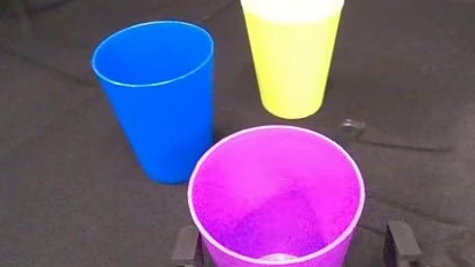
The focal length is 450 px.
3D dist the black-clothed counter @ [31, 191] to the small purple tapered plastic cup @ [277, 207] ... 0.16 m
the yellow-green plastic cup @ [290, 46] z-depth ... 0.27 m
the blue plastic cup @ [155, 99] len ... 0.09 m
